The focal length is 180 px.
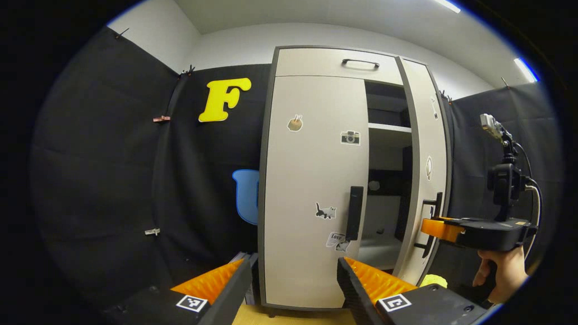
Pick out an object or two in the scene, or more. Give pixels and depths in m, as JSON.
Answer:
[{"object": "cabinet", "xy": [337, 63], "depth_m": 0.460}]

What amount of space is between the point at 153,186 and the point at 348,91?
3.536 feet

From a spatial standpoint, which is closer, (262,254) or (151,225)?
(262,254)

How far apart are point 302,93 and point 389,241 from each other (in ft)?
2.426

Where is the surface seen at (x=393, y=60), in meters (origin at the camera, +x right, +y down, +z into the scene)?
(0.342, -0.400, 0.434)

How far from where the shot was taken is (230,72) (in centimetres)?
95.2

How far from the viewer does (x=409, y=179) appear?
620mm

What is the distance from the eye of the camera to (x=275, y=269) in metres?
0.426

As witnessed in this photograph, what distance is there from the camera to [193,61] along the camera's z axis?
102.1 cm

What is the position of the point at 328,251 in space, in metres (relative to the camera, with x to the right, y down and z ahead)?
(0.106, 0.264, 0.411)

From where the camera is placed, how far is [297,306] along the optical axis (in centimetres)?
40.9

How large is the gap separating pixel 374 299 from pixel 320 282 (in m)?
0.462

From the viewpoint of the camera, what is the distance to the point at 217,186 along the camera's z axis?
880mm

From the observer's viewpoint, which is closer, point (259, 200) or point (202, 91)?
point (259, 200)

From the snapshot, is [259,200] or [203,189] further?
[203,189]

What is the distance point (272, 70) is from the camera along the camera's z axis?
1.592ft

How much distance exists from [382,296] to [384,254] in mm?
618

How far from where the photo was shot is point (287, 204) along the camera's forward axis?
1.433 feet
